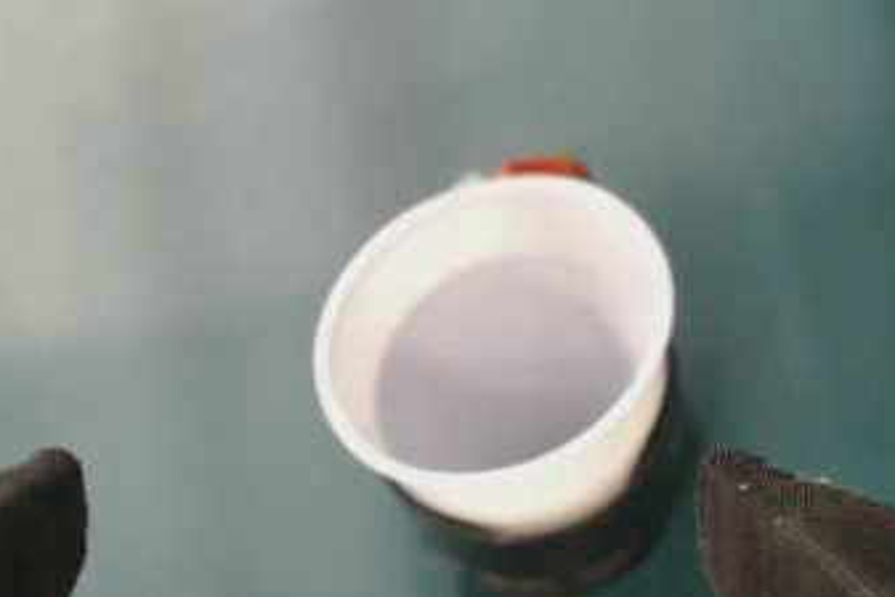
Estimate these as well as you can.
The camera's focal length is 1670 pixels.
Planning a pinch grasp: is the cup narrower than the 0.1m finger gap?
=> yep
